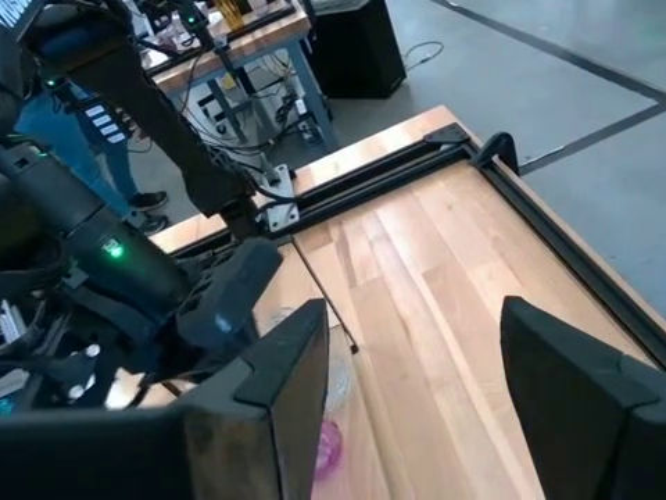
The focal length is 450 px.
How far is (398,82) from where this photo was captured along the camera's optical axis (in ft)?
9.091

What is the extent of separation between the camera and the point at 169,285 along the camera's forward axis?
10.61 inches

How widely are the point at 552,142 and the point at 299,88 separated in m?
1.404

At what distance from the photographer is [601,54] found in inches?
88.06

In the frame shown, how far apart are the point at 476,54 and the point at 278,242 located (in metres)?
2.574

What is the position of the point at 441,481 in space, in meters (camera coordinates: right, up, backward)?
(0.094, -0.199, -0.383)

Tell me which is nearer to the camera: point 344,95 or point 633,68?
point 633,68

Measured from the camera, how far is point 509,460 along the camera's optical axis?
1.220 ft

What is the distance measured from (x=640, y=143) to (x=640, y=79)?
50.5cm

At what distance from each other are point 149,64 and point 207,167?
144.4 centimetres

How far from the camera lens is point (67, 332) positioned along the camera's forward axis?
252 millimetres

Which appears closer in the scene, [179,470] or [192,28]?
[179,470]

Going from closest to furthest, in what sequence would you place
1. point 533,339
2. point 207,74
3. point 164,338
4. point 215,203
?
point 533,339 → point 164,338 → point 215,203 → point 207,74

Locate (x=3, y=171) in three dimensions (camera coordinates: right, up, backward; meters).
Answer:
(-0.163, 0.039, -0.234)

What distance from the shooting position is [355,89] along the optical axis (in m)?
2.750

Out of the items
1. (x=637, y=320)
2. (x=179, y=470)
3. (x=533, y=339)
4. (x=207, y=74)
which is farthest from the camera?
(x=207, y=74)

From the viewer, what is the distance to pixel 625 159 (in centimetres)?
167.7

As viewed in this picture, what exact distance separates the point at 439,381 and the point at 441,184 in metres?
0.327

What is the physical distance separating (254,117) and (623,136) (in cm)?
200.3

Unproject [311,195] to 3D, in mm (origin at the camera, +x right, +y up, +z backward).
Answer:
(-34, 91, -751)

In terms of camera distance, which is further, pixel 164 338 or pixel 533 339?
pixel 164 338

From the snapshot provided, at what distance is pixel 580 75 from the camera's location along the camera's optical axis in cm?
217.4

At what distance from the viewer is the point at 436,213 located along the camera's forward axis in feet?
2.066
